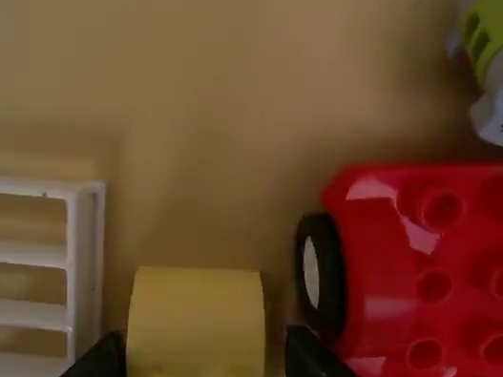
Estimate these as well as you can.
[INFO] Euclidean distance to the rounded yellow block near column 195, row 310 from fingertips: 1.8 cm
